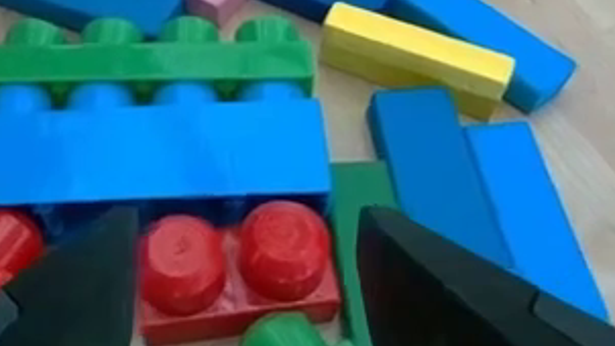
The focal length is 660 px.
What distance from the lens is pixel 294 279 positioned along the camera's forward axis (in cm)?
19.9

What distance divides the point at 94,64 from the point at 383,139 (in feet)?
0.36

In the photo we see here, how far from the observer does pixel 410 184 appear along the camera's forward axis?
240 millimetres

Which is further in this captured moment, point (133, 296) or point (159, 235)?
point (159, 235)

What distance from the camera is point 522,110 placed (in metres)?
0.28

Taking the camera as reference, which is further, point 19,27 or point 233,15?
point 233,15

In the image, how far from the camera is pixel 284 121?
0.23 m

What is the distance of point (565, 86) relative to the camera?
0.28m

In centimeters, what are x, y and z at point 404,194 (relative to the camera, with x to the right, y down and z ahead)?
(3.2, 0.7, 23.8)

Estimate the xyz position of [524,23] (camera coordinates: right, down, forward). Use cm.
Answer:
(9.3, -6.6, 30.6)

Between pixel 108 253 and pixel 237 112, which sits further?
pixel 237 112

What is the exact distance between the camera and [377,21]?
0.27m

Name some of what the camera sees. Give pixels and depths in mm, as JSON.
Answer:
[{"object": "blue four-stud brick", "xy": [135, 157], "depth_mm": 216}, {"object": "green studded brick", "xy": [141, 58], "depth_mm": 238}, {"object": "red two-stud brick", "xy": [233, 267], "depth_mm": 210}]

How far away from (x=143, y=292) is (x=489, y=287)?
0.449ft

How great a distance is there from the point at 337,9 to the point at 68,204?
0.13 meters

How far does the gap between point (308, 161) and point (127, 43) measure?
8.6 cm

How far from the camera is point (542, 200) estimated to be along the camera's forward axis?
0.795 ft

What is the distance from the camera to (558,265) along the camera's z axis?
230 mm
